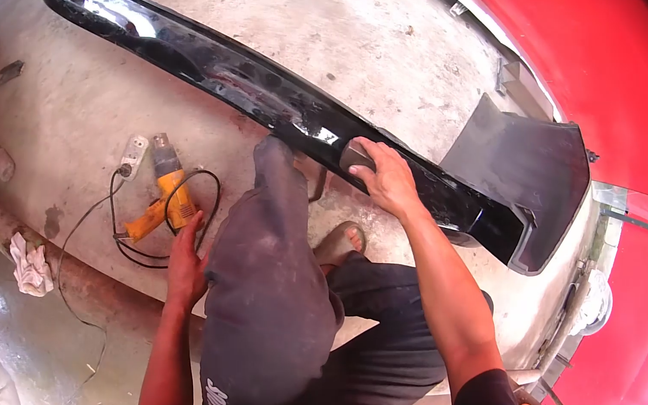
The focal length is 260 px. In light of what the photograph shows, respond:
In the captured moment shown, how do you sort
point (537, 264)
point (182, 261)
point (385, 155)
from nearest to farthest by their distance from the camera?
point (182, 261) < point (385, 155) < point (537, 264)

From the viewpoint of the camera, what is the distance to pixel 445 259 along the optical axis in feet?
1.115

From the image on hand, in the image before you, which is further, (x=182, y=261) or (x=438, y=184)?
(x=438, y=184)

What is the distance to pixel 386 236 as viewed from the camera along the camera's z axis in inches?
31.28

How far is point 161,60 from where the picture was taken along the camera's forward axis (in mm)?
361

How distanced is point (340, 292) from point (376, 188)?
29.4 centimetres

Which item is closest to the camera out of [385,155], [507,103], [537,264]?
[385,155]

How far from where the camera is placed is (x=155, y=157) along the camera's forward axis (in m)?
0.517

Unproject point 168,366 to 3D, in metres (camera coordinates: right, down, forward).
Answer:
(-0.222, 0.226, 0.267)

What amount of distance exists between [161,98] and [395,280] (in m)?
0.743

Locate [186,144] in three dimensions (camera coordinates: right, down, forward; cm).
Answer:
(-34.5, -15.5, 58.7)

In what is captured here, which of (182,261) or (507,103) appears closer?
(182,261)

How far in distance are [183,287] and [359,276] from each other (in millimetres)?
406

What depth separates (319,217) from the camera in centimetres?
72.0

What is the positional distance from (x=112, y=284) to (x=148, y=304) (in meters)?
0.098

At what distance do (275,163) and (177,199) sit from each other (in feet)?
1.030

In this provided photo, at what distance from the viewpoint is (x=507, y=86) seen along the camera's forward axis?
840mm

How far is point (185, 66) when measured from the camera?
0.373 metres

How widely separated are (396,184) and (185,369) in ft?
1.436

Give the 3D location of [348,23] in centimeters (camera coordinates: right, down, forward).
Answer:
(7.6, -53.6, 64.3)

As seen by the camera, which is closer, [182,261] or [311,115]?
[182,261]

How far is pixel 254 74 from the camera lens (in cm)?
40.6

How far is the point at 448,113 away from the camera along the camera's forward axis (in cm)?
79.5
